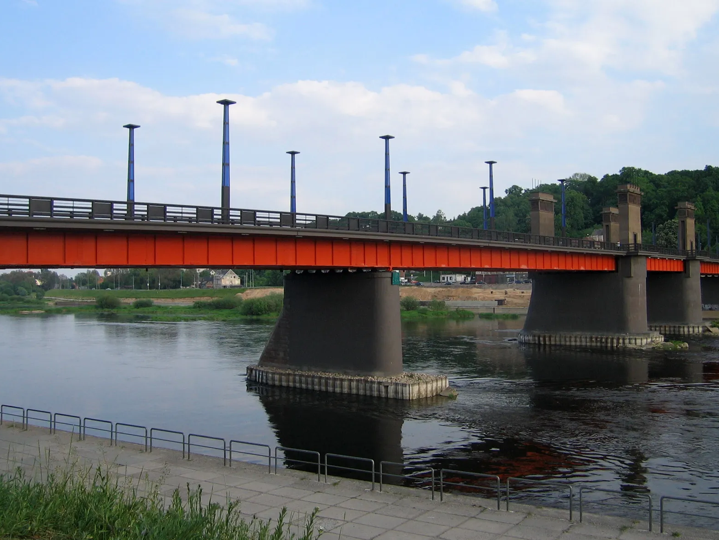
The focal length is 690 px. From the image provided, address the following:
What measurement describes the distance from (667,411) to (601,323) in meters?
32.1

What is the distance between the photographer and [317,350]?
42.6 meters

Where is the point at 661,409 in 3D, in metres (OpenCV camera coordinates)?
(15.82, 7.31, 35.23)

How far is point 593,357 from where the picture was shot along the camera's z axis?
58.0 meters

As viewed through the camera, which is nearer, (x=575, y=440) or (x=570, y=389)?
(x=575, y=440)

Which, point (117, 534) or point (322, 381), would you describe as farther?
point (322, 381)

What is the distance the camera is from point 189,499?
43.1 feet

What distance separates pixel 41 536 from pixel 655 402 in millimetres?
33880

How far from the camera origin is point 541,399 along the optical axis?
128 feet

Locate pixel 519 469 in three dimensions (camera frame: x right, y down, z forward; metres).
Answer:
(5.77, 7.18, 24.52)

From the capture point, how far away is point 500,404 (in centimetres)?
3719

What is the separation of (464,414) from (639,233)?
148 ft

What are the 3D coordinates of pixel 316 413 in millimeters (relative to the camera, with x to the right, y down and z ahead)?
(-2212, 7439, 35681)

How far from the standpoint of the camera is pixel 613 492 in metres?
20.1

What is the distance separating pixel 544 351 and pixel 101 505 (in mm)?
54743

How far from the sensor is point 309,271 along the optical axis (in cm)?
4401

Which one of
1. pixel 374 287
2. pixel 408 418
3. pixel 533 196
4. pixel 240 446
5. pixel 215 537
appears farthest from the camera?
pixel 533 196

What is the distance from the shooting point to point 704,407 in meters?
35.5

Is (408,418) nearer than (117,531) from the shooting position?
No

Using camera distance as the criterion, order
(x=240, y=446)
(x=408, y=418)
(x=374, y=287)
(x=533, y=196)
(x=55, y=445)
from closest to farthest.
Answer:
(x=55, y=445) < (x=240, y=446) < (x=408, y=418) < (x=374, y=287) < (x=533, y=196)

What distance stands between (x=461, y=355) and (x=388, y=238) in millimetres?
22128

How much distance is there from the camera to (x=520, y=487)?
22.1 meters

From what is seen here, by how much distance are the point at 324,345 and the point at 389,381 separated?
5.40m
